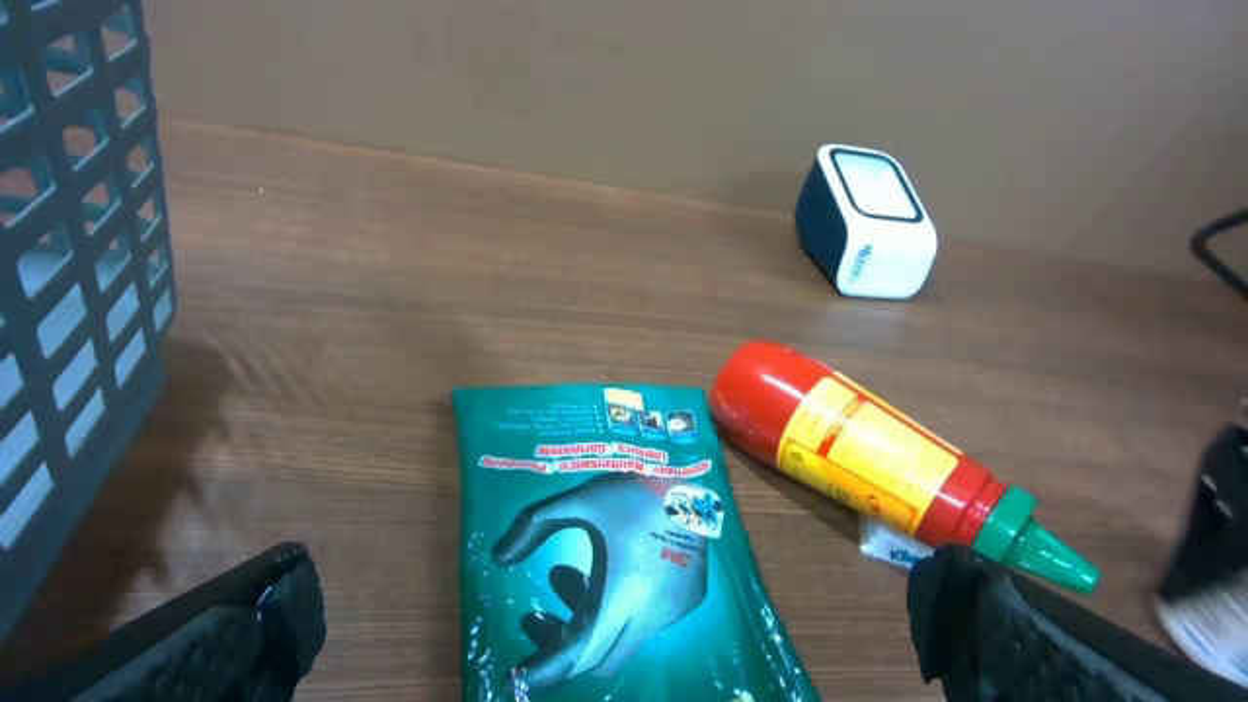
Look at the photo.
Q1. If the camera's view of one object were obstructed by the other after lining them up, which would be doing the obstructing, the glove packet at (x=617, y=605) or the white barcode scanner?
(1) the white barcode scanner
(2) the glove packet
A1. 2

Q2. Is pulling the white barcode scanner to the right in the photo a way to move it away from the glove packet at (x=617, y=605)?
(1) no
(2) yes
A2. 2

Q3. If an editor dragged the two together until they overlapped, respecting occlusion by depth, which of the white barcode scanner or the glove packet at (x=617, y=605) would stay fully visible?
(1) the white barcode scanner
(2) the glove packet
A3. 2

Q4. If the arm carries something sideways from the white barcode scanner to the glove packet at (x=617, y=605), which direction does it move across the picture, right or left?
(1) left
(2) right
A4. 1

